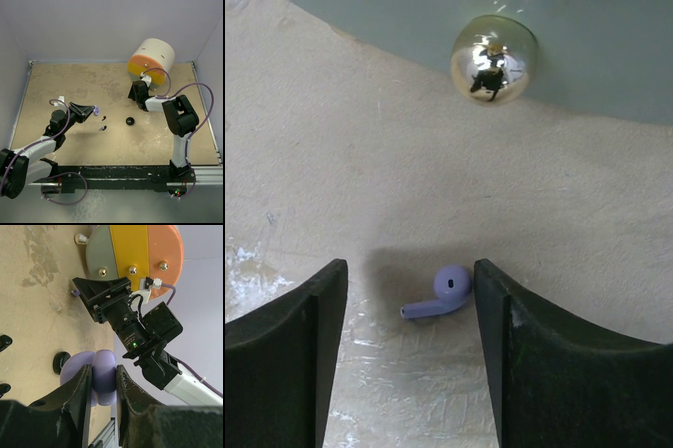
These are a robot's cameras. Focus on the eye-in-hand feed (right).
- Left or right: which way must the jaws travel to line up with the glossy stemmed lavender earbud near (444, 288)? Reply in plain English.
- I'm going with right.
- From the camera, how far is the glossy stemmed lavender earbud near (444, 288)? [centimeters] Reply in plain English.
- Maybe 15.1 centimetres.
